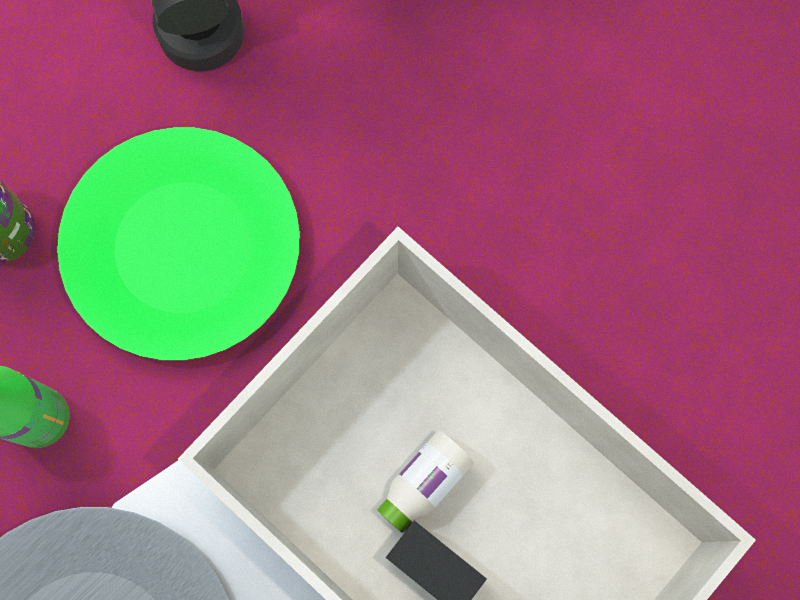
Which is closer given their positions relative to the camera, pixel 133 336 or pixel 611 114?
pixel 133 336

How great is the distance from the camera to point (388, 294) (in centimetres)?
105.9

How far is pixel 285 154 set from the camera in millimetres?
1093

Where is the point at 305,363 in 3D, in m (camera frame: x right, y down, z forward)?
(-0.084, 0.056, 1.011)

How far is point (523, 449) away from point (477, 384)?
2.82 inches

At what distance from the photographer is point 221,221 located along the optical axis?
3.522 ft

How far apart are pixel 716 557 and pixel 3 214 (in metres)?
0.664

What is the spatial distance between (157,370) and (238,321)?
0.088m

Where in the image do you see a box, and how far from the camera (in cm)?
(435, 565), 95.2 cm

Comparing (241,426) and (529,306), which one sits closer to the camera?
(241,426)

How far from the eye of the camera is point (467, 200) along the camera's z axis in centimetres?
108.4

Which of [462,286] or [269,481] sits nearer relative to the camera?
[462,286]

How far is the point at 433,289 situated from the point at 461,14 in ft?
0.985

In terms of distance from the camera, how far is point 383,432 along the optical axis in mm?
1031

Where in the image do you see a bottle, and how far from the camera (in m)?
(425, 481), 0.980 m

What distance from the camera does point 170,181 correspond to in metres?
1.081

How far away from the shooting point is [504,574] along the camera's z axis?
1.005 m

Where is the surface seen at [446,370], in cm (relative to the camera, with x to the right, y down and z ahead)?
(4.2, 6.4, 104.4)

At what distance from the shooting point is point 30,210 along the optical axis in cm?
107.3
